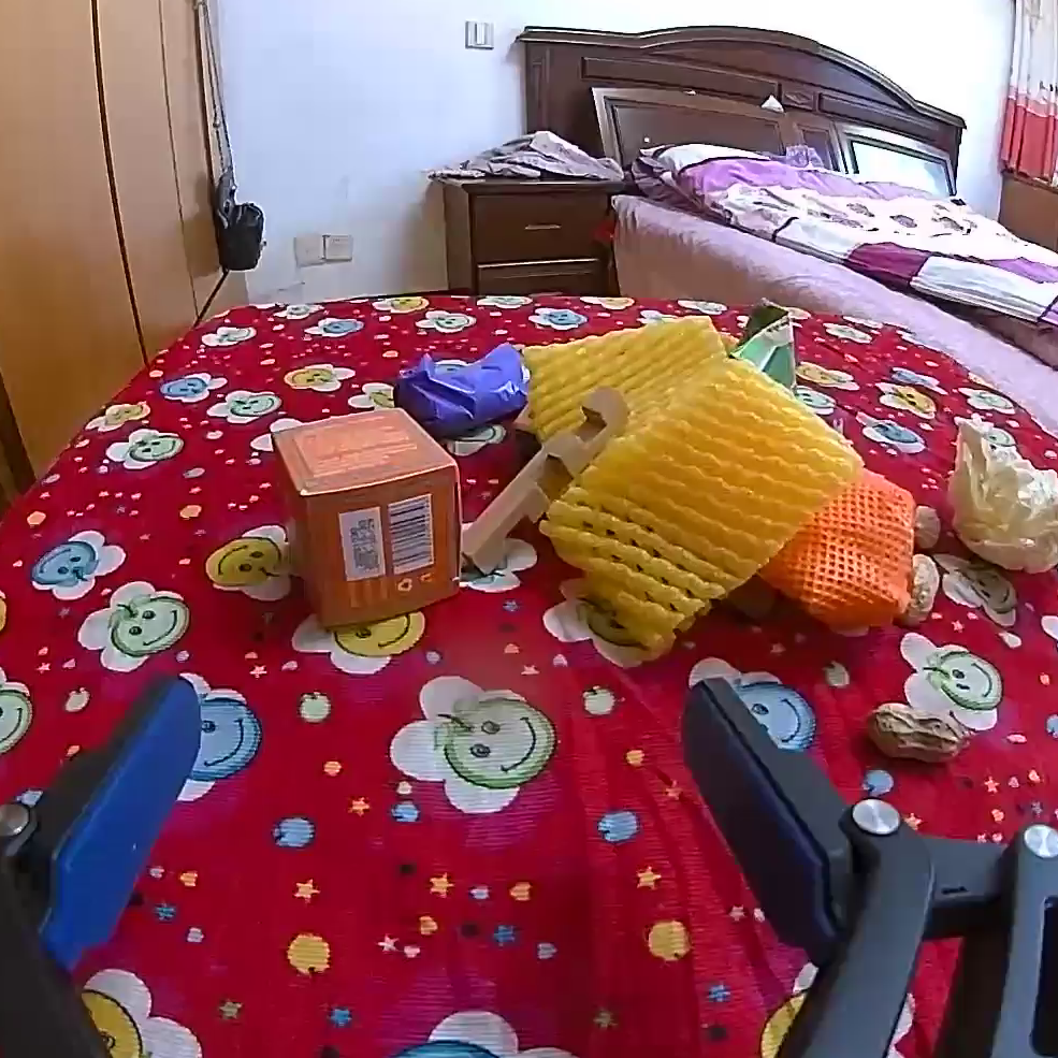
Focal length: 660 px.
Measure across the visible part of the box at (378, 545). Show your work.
Real span ~ 6.2 cm
Opposite edges: (360, 414), (388, 617)
Span in pixels = sqrt((388 - 360)**2 + (617 - 414)**2) = 205 px
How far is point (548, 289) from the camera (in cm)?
173.2
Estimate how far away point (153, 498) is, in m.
0.250
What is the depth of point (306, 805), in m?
0.139
